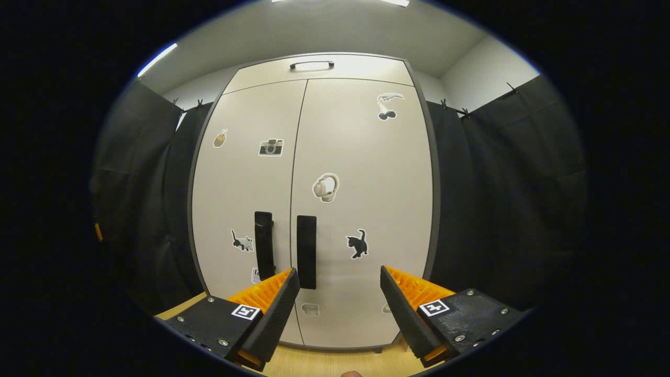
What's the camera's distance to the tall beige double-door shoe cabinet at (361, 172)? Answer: 0.291 m.
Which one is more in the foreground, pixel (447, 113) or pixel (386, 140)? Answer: Pixel (386, 140).
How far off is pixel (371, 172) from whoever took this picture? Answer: 0.291 m.
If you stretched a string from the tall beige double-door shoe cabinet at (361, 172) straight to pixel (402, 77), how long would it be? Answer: 0.340 m.
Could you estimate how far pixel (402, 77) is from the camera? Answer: 0.323 m.
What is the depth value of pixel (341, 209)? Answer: 0.285 m.
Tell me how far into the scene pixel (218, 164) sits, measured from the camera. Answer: 0.308 m.
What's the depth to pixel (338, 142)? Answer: 0.300 m.
